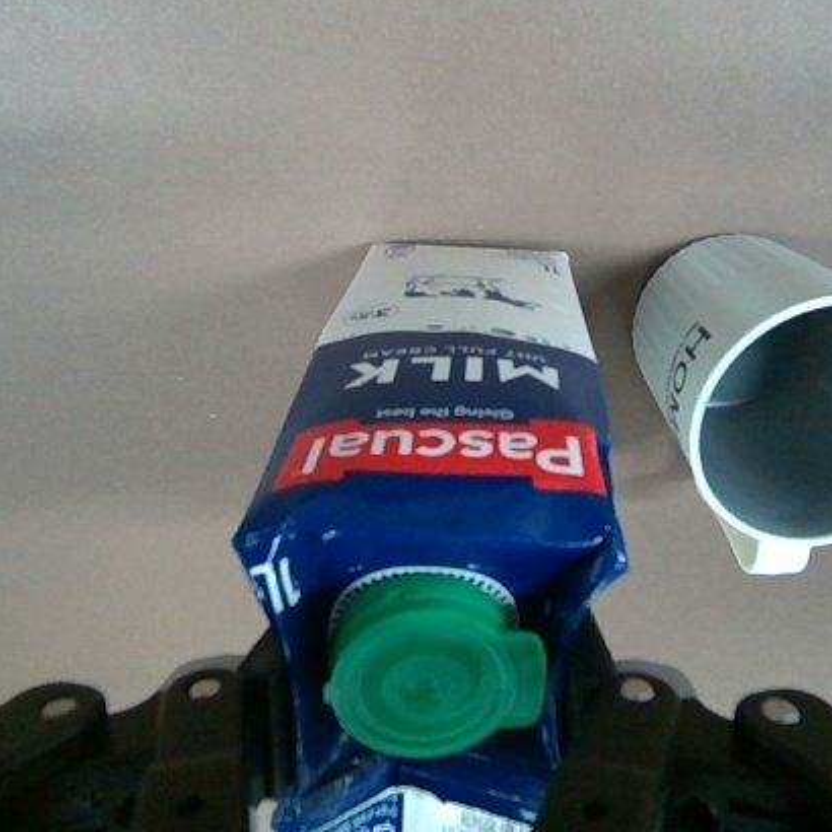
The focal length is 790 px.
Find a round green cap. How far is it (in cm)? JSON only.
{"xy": [431, 668], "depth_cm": 12.1}
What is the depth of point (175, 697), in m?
0.113
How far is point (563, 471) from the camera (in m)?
0.138
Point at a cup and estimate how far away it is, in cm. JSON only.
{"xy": [810, 394], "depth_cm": 31.0}
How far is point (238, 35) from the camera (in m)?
0.275
